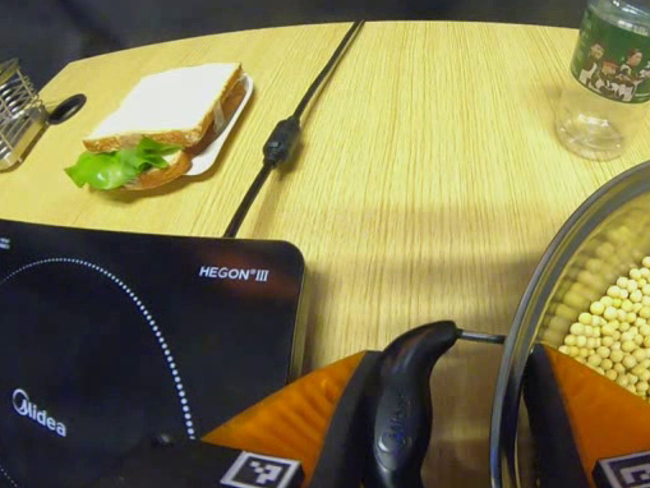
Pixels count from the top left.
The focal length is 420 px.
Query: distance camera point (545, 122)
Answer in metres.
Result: About 0.281 metres.
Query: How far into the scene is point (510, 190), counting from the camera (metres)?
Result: 0.250 metres or so.
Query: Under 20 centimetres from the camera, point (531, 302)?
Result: yes
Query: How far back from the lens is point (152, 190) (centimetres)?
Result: It's 31.9 centimetres away.
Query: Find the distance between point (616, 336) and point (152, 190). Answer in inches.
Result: About 13.3 inches, straight-line.
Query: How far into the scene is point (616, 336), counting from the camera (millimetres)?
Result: Around 154 millimetres.
